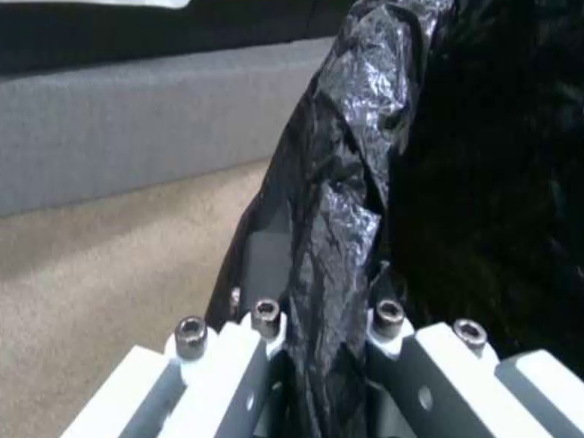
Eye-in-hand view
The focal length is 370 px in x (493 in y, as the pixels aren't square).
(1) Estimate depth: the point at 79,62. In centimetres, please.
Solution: Close to 37.4 cm.
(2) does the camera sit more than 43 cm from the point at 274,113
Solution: Yes
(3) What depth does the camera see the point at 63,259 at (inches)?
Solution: 18.2 in from the camera.
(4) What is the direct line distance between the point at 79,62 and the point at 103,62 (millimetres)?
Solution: My estimate is 26 mm.
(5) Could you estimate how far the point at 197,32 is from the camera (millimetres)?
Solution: The point at 197,32 sits about 460 mm away.
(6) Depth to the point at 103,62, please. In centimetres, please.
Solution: Somewhere near 39.3 cm.
